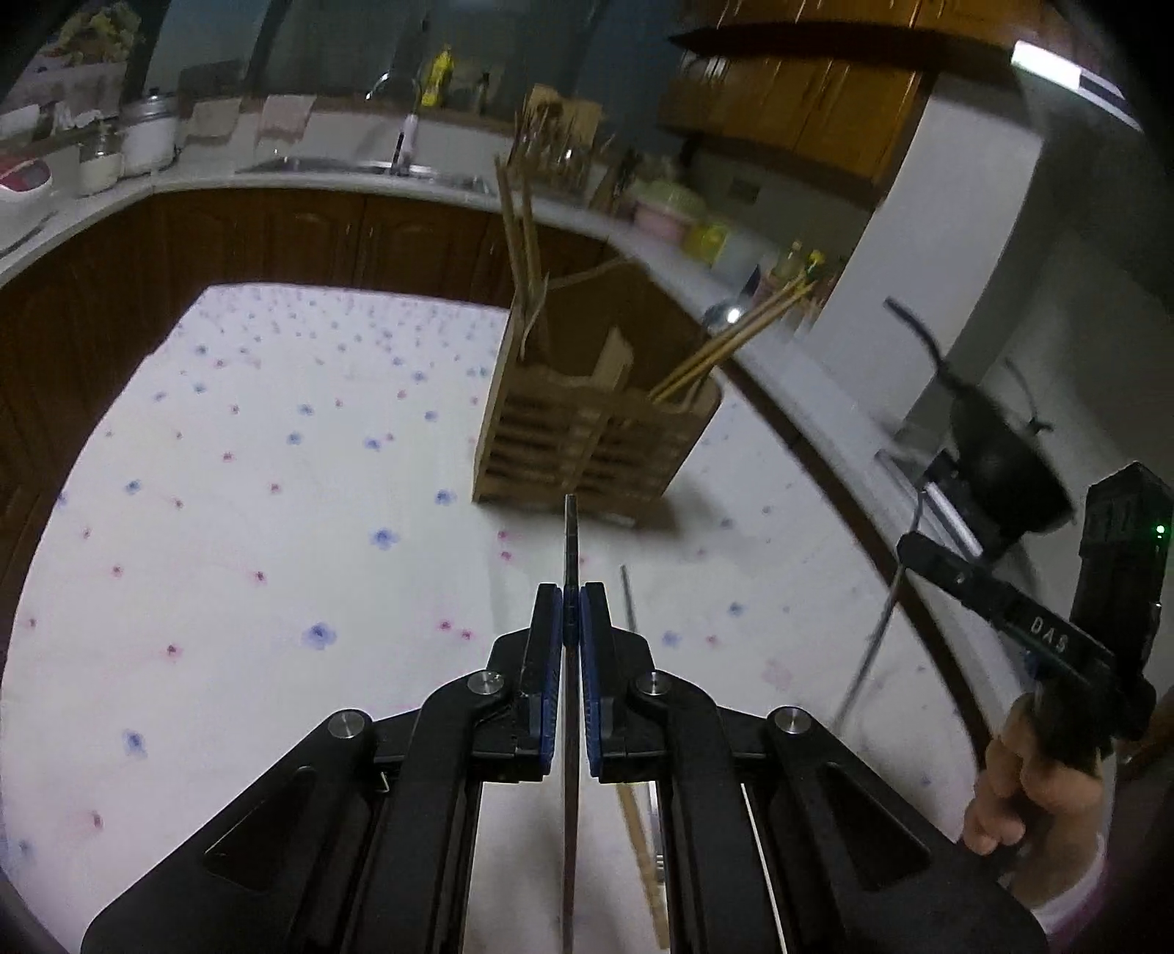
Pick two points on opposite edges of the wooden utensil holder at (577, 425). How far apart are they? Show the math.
Real size ≈ 18.6 cm
Edge pixels: (588, 510), (618, 261)
Apparent size = √((618 - 588)² + (510 - 261)²) = 251 px
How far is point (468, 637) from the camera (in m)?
0.250
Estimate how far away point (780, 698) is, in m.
0.283
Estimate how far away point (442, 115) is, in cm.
120.0
